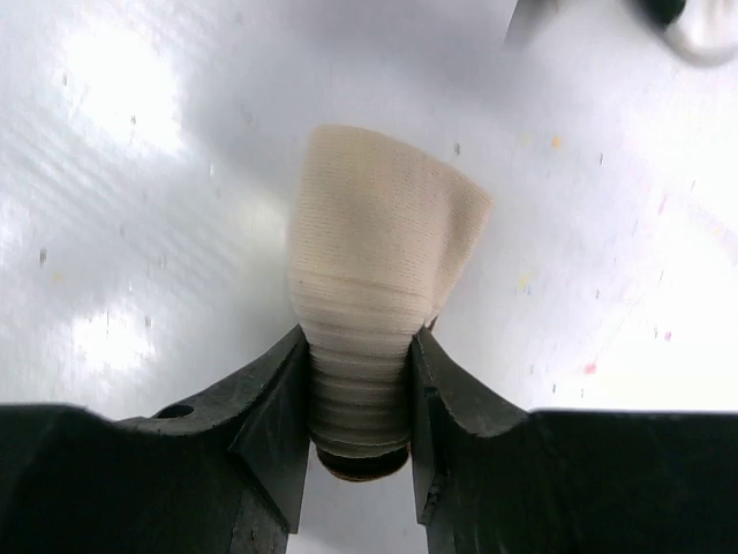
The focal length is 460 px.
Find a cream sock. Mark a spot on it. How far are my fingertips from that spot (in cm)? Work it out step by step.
Where the fingertips would meet: at (362, 331), depth: about 14.9 cm
Cream sock: at (381, 260), depth: about 12.0 cm
Forward = object depth - fingertip depth = 12.0 - 14.9 = -2.9 cm
Right of the fingertips: about 0.6 cm
Down from the fingertips: about -2.2 cm
Total distance = sqrt(forward^2 + right^2 + down^2) = sqrt((-2.9)^2 + 0.6^2 + (-2.2)^2) = 3.7 cm
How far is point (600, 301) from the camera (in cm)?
18.7
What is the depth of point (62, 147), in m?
0.139
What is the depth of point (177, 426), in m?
0.064
